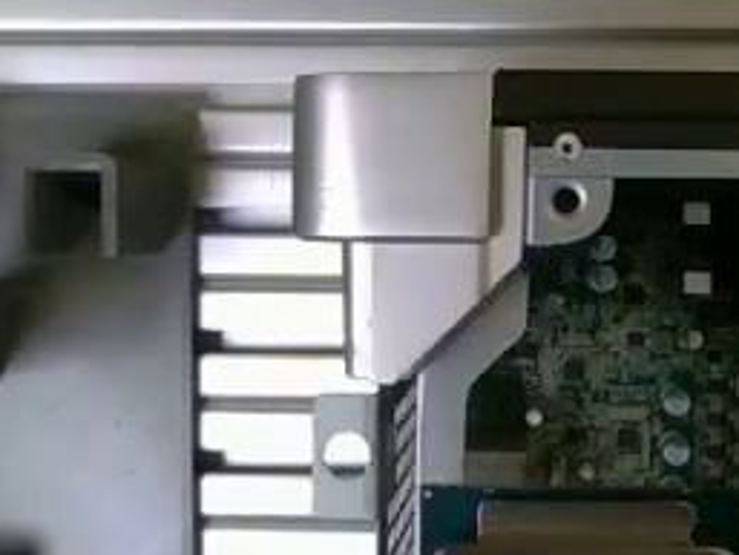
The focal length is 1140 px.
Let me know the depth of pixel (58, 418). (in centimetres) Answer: About 37.9 cm from the camera.
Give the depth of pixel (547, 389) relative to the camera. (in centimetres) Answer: Roughly 34.8 cm.
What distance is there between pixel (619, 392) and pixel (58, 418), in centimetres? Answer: About 18.1 cm.
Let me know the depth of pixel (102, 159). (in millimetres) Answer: That's 336 mm.
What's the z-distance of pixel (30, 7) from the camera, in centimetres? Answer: The camera is 38.1 cm from pixel (30, 7).
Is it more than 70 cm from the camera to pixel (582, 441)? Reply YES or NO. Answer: NO.
